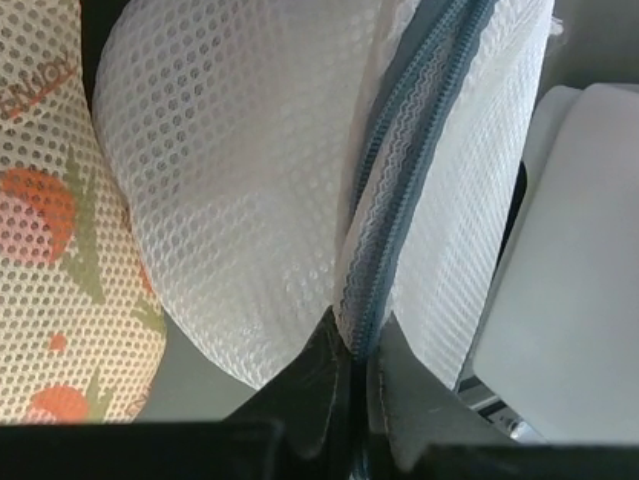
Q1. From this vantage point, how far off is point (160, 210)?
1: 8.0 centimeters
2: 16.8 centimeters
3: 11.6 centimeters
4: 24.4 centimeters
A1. 2: 16.8 centimeters

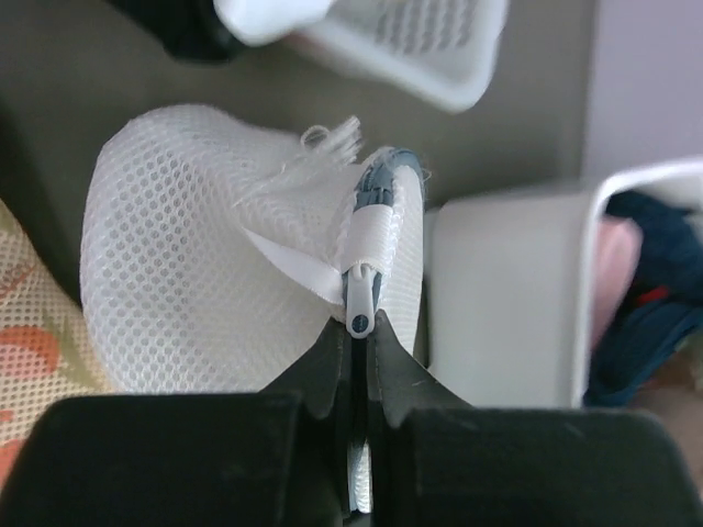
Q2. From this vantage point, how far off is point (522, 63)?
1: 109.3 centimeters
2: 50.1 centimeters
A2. 2: 50.1 centimeters

